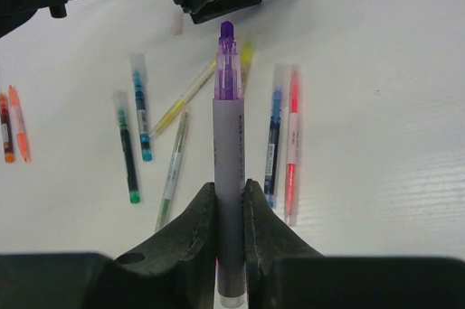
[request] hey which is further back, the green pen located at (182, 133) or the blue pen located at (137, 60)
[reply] the blue pen
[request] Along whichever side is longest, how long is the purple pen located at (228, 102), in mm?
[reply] 101 millimetres
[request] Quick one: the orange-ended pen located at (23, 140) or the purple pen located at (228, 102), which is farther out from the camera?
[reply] the orange-ended pen
